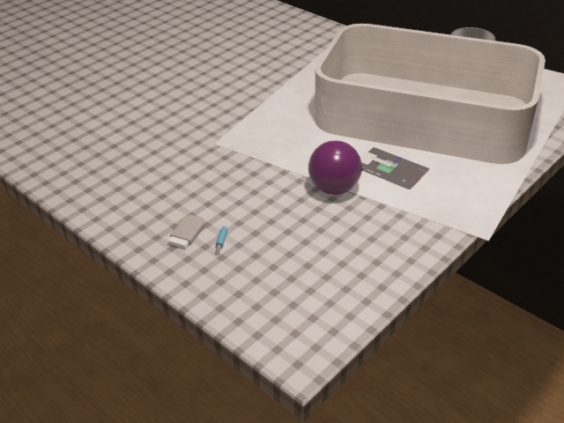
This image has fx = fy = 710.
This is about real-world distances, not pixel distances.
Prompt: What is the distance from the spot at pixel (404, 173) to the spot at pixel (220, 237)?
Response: 261 millimeters.

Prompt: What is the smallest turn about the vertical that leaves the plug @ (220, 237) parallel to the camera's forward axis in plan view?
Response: 9 deg.

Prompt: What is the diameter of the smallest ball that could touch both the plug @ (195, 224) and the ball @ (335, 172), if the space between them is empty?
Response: 140 millimeters.

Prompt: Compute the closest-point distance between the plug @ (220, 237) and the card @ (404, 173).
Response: 200 millimeters.

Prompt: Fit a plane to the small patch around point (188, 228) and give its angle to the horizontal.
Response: 0 deg.

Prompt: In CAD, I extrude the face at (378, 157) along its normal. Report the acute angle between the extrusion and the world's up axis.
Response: 0 deg.

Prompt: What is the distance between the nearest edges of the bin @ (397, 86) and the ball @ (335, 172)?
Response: 83 millimeters.

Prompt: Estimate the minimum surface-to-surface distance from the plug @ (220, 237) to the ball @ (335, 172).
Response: 121 millimeters.

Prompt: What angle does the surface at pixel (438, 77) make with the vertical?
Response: 0 deg.

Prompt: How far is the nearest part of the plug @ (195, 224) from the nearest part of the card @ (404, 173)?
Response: 216 millimeters.

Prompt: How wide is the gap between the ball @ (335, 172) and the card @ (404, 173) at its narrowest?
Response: 28 millimeters.

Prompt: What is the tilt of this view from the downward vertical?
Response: 50 deg.

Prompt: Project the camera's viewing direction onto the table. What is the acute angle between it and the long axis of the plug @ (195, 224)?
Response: 24 deg.

